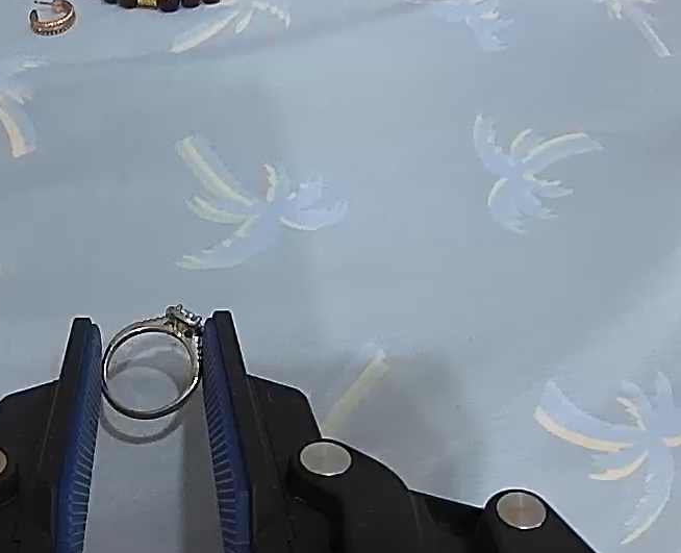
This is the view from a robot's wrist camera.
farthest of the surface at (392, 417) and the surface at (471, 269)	surface at (471, 269)
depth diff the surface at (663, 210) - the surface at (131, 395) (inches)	1.9
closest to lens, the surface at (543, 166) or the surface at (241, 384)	surface at (241, 384)
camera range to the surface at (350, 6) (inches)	8.9
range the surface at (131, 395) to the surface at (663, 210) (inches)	6.4
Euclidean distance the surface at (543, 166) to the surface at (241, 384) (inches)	5.1
